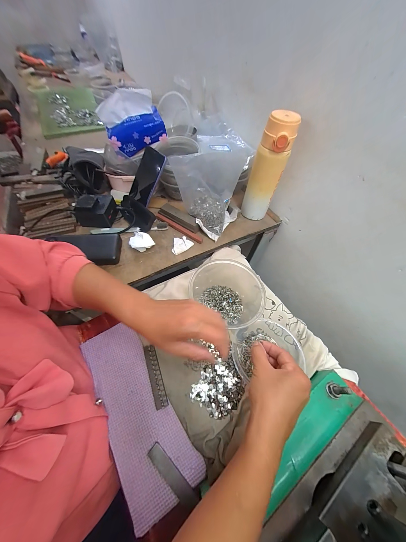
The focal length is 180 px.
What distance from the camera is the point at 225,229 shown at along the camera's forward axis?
0.480 m

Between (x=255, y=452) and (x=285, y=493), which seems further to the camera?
(x=285, y=493)

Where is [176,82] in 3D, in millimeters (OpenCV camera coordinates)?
(-107, -768, 730)

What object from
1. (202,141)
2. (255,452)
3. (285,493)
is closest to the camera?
(255,452)

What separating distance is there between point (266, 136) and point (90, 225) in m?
0.448

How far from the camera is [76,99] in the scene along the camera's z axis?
0.994 metres

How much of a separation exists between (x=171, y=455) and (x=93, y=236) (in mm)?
434

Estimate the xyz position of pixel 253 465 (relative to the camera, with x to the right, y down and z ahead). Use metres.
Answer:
(0.048, 0.187, 0.173)

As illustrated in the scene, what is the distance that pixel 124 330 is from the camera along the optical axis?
0.354 meters

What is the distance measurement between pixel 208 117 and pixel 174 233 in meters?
0.412

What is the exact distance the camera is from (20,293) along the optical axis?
216 millimetres

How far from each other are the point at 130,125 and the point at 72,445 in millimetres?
622

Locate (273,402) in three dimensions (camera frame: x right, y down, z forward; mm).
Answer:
(79, 148, 202)

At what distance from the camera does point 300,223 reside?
468 millimetres

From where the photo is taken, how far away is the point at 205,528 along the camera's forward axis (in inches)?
6.20

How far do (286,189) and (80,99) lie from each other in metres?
1.259

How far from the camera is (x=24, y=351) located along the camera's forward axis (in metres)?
0.199

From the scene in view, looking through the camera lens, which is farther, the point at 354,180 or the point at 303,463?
the point at 354,180

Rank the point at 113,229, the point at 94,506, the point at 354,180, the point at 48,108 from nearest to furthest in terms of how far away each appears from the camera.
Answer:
1. the point at 94,506
2. the point at 354,180
3. the point at 113,229
4. the point at 48,108

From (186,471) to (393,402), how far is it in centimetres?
48.9

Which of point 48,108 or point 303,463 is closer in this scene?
point 303,463

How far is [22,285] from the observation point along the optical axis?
21.5cm

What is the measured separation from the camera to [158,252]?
1.406ft
